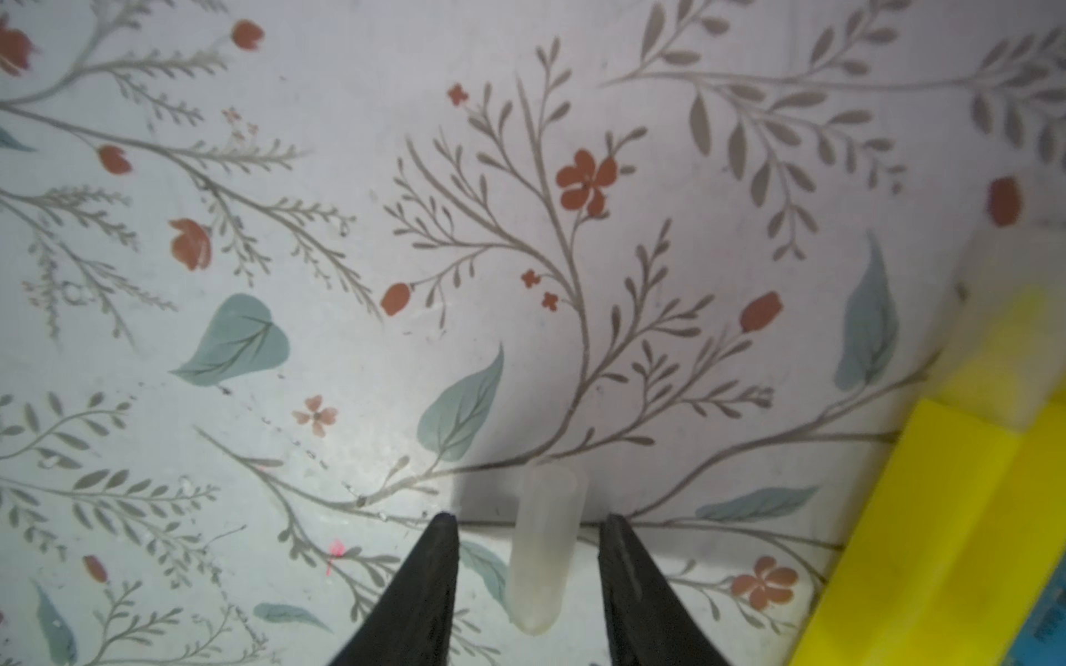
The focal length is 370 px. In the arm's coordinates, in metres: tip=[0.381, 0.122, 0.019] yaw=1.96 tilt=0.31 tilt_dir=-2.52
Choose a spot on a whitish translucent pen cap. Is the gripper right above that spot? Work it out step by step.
Whitish translucent pen cap: at (553, 479)
Going straight down, the gripper lands at: (531, 534)
Offset right in the image: about 0.006 m
Offset up in the image: about 0.014 m
Image right, in the arm's axes = (cos(yaw), sin(yaw)) = (cos(1.96), sin(1.96)) = (-0.379, 0.925)
Image up, in the arm's axes = (-sin(yaw), cos(yaw)) = (-0.925, -0.379)
Move = offset right * image right + offset up * image up = 0.006 * (-0.379, 0.925) + 0.014 * (-0.925, -0.379) = (-0.015, 0.000) m
New position = tip + move = (0.381, 0.122) + (-0.015, 0.000) = (0.366, 0.122) m
Distance to move = sqrt((-0.015)^2 + 0.000^2) = 0.015 m
Lined up (within 0.02 m)? 0.015 < 0.02, so yes
